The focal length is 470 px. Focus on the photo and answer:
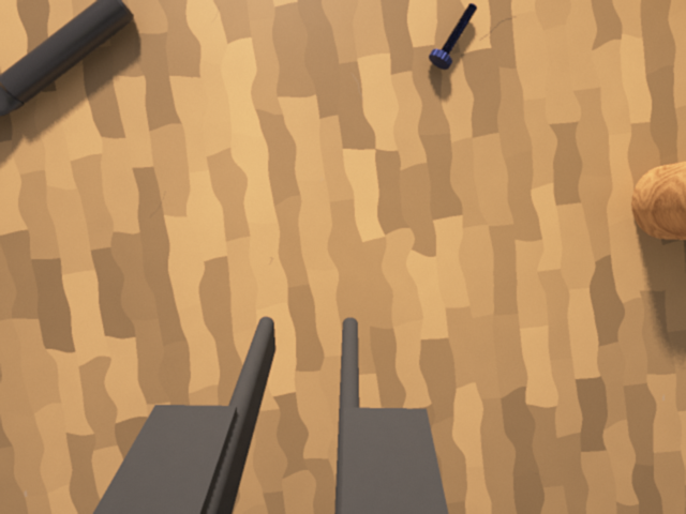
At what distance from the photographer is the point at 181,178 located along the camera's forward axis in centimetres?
19.2

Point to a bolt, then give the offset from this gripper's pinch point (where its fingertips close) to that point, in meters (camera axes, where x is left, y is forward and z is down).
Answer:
(443, 55), offset (-0.048, 0.073, -0.098)

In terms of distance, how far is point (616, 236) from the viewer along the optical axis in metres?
0.203

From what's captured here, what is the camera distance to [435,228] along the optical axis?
0.199 m

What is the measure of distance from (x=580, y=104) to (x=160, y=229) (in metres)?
0.183

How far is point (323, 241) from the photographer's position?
0.197m

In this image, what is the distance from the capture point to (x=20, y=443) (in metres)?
0.196

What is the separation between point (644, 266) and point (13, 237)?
0.870 ft

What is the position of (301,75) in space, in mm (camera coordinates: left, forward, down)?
(17, 192, -74)

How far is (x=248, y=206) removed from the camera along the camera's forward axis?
0.195m

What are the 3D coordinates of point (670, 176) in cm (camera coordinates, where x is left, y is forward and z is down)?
(-12.8, 18.4, -3.2)

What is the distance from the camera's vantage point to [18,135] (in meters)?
0.188

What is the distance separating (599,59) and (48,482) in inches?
11.49

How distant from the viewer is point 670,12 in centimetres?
19.8
